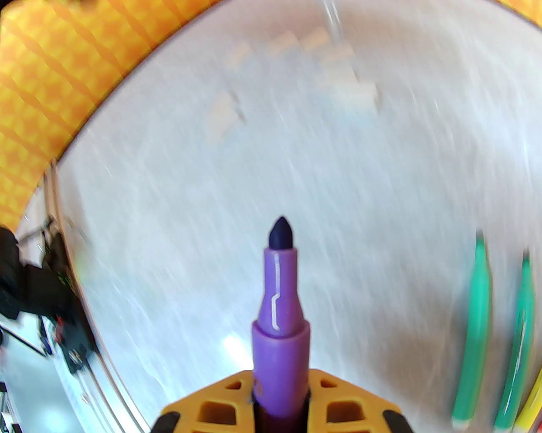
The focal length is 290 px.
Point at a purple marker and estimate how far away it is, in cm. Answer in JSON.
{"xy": [281, 330], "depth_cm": 6.2}
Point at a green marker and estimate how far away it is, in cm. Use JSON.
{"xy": [480, 280], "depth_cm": 13.4}
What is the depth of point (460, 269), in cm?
15.2
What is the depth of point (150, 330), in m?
0.214
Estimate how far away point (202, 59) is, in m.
0.327
